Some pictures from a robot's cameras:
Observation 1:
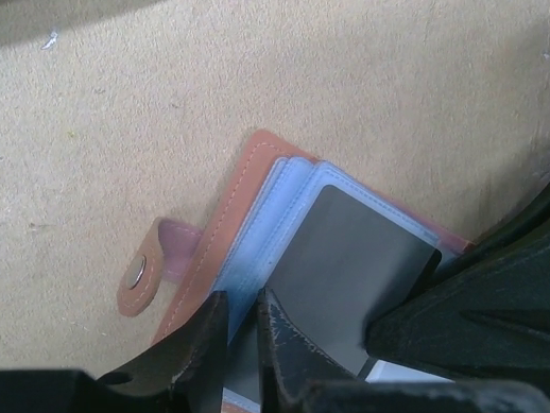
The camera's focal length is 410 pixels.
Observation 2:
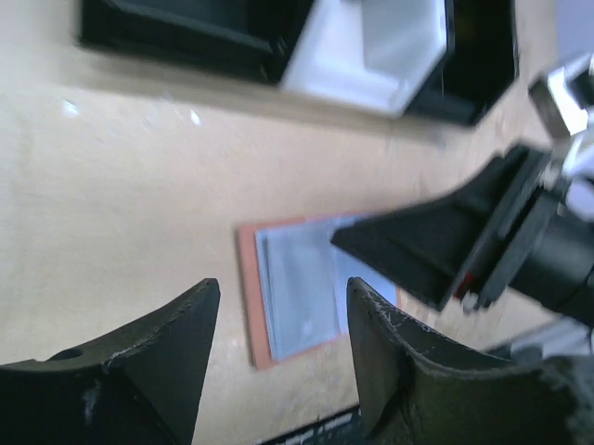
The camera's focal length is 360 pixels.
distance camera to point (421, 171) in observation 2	37.5 centimetres
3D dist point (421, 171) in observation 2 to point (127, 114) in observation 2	28.0 centimetres
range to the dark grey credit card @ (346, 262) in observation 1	15.6 centimetres
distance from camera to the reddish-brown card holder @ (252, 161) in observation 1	15.2 centimetres
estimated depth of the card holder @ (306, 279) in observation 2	28.3 centimetres
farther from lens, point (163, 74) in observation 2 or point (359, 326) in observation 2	point (163, 74) in observation 2
